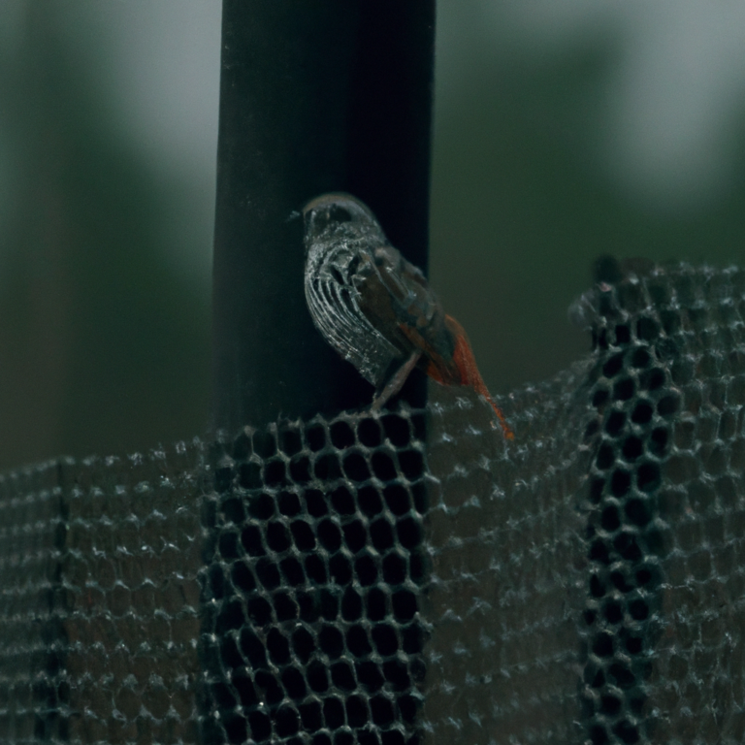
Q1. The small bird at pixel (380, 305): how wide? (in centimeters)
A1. 4.9 centimetres

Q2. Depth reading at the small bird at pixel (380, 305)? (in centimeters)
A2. 60.9 centimetres

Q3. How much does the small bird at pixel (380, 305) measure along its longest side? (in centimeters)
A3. 13.2 centimetres

